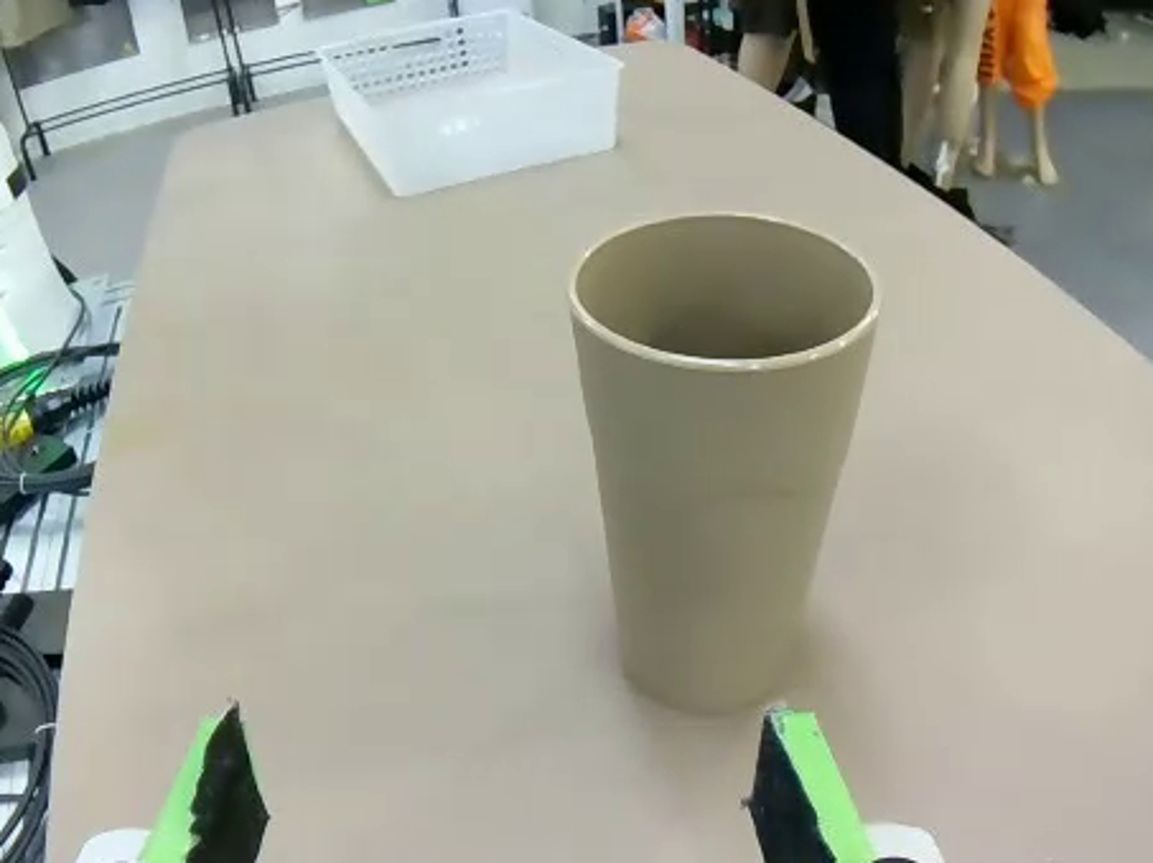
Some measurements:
Looking at the image, the tan cup at [726, 329] is positioned relative to the basket at [482, 103] in this vertical direction: down.
Since the basket at [482, 103] won't move, the tan cup at [726, 329] must go to the left in the image to meet it.
depth from camera, the basket at [482, 103] vs the tan cup at [726, 329]: farther
